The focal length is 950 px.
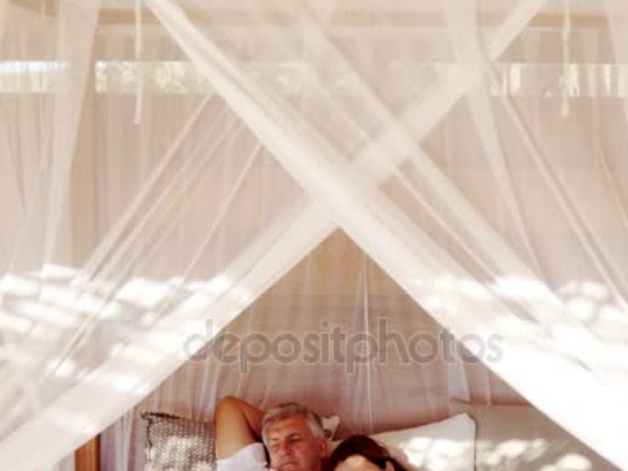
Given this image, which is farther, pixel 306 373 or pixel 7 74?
pixel 306 373

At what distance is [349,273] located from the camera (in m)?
3.21

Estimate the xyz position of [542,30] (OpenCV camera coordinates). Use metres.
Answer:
(0.49, -0.44, 2.02)

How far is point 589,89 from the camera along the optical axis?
78.5 inches

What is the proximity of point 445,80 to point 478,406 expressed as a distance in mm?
1520

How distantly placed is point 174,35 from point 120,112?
285 mm

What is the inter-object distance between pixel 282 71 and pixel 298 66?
0.04 metres

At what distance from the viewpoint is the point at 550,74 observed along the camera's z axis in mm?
1998

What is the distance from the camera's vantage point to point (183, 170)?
210 centimetres

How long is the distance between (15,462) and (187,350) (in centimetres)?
44

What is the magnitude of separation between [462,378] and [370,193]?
1.45m

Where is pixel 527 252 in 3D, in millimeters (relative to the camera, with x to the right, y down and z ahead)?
(438, 35, 1947)

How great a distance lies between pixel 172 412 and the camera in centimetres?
325

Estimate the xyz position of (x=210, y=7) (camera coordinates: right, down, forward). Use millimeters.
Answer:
(-221, -487, 2046)

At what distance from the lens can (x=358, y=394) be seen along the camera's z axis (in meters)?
3.26

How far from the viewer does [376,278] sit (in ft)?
10.5

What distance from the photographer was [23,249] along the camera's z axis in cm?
212

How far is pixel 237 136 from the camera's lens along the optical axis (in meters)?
2.10

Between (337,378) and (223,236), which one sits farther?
(337,378)

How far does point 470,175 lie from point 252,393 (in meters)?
1.54

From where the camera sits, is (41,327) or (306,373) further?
(306,373)
